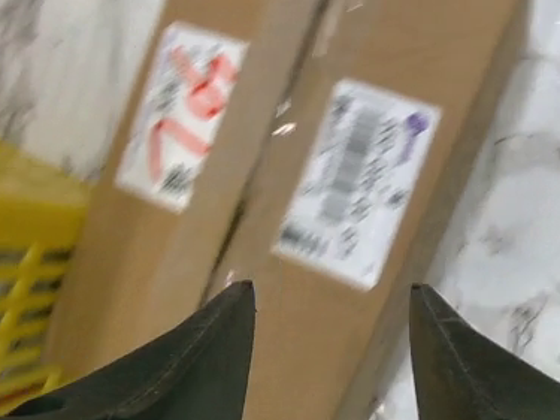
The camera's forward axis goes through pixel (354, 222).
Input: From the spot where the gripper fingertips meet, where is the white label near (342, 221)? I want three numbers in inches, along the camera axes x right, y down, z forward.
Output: (0.1, -0.7, 3.5)
